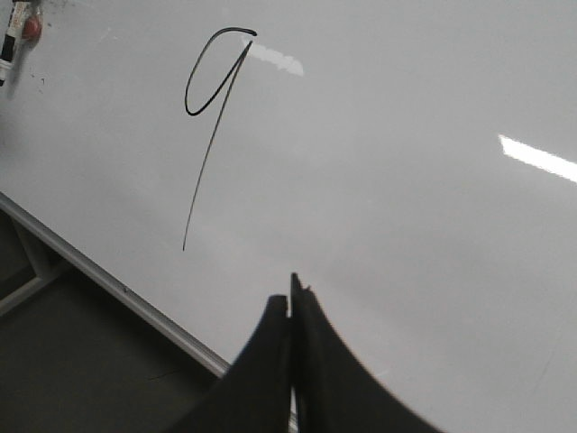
What's the camera's distance to the point at 200,252? Use cm.
=> Approximately 42.8 cm
20 cm — is the point at 440,324 closer than that to the camera?
=> No
depth of the point at 240,114
Use cm.
=> Approximately 40.2 cm
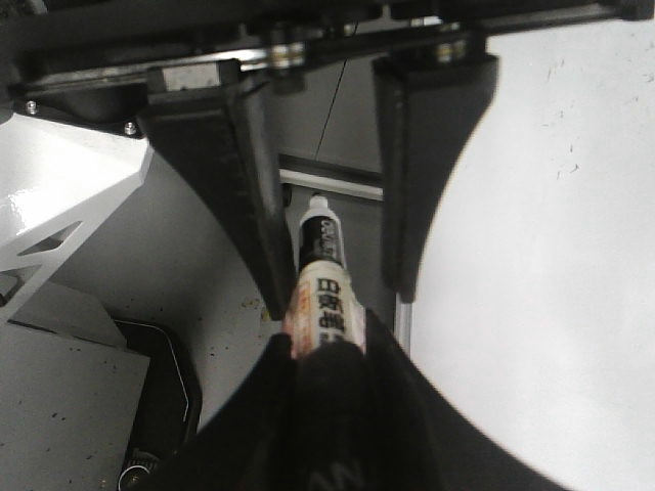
What's the camera's distance to the point at 532,60? Use cm.
=> Approximately 45.8 cm
20 cm — is the point at 622,246 closer than that to the camera?
=> No
depth of the point at 96,463
Use cm.
=> Approximately 68.5 cm
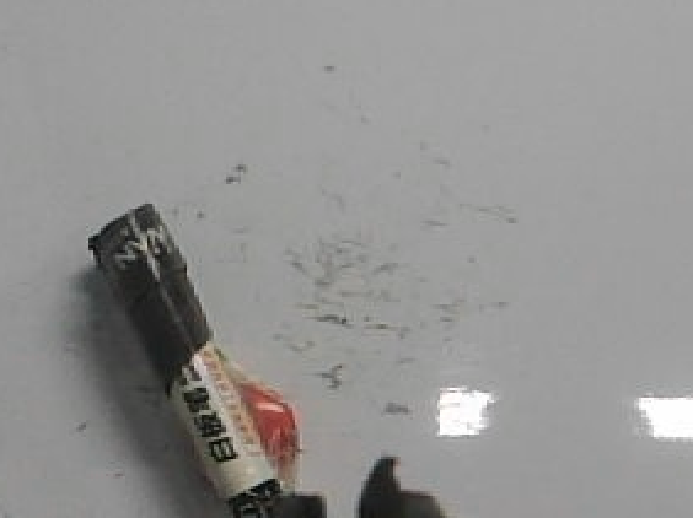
What's the camera's distance to the point at 291,423? Use cm.
=> Approximately 32.6 cm
20 cm — is the point at 664,146 closer than that to the camera?
=> No
depth of the point at 473,251
Use cm.
=> Approximately 34.3 cm
